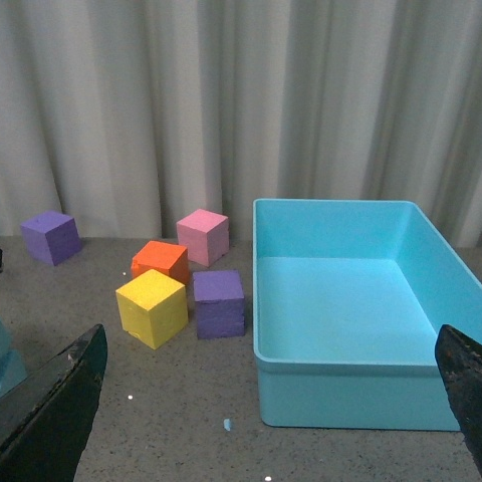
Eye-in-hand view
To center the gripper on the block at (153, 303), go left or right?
Left, as far as I can tell.
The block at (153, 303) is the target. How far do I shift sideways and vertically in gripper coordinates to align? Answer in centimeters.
Shift 9.6 cm to the left and 21.3 cm down.
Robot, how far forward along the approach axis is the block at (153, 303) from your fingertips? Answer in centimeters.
About 28.2 cm.
